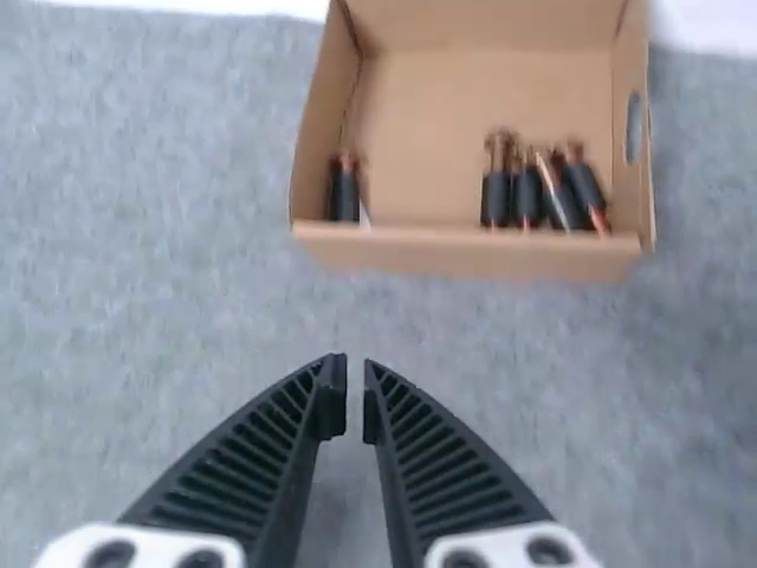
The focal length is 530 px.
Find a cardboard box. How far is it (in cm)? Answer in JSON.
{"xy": [416, 77], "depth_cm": 39.4}
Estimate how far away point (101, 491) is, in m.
0.34
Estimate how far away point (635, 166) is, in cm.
29.9
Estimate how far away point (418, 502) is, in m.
0.09
